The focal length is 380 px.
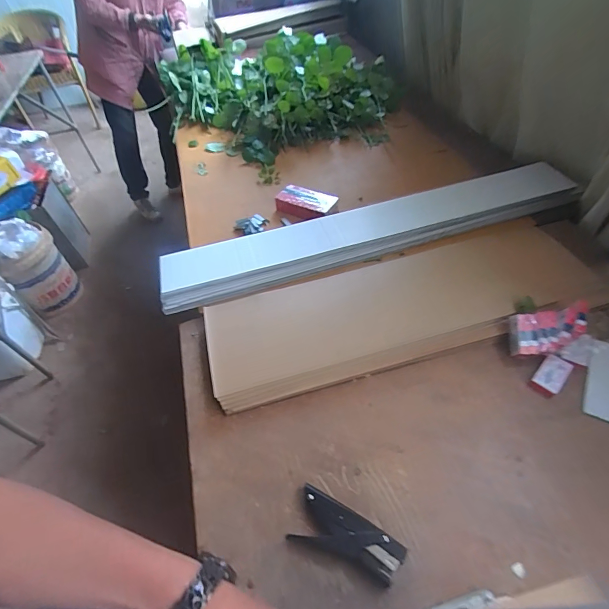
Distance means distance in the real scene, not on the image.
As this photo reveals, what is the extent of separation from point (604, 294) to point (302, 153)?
0.86m

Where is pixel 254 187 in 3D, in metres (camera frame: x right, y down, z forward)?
(-0.143, -0.336, 1.092)

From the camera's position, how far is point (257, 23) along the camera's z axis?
1795mm

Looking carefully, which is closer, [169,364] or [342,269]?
[342,269]

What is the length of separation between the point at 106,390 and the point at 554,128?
1717mm

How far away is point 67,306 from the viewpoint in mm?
1758

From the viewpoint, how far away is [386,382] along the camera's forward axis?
65.3cm

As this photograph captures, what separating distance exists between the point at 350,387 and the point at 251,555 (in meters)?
0.28

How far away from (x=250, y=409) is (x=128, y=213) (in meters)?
1.94

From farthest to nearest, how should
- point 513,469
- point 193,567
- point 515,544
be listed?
1. point 513,469
2. point 515,544
3. point 193,567

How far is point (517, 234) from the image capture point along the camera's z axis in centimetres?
79.0

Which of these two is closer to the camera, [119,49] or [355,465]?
[355,465]

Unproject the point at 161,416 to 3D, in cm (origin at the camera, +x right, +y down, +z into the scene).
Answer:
(-54.3, 42.8, 144.7)

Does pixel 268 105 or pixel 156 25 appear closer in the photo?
pixel 268 105

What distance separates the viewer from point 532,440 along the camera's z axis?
58.0 cm

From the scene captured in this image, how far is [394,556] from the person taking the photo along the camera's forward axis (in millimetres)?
483

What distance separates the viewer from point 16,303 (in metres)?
1.53

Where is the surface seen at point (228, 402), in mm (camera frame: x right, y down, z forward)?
(-126, 164, 635)

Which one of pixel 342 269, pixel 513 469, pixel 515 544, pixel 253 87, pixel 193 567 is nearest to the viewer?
pixel 193 567

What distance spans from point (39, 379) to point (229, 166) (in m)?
1.19

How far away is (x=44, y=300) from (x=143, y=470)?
0.89m

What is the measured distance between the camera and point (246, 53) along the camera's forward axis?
1721mm

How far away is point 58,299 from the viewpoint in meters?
1.70
